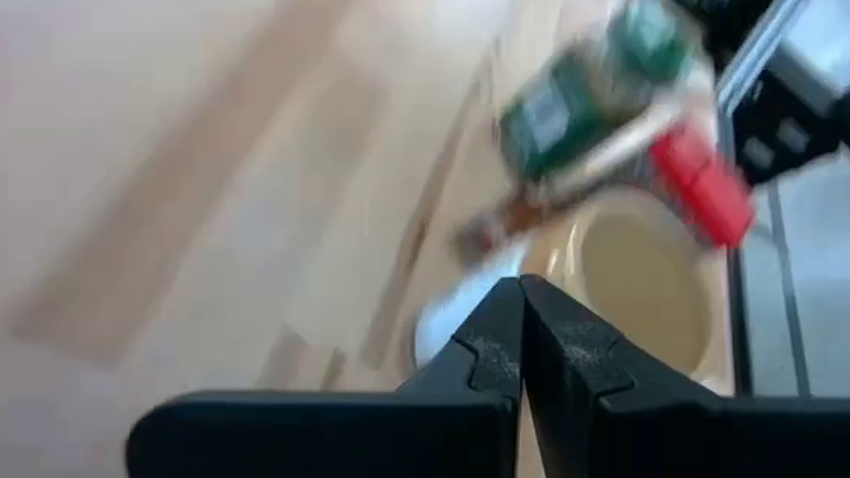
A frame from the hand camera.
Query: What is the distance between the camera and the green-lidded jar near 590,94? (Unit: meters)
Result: About 0.235 meters
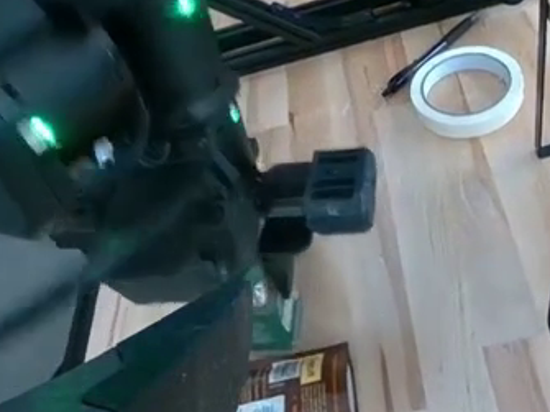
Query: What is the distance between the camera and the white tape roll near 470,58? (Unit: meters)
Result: About 0.511 meters
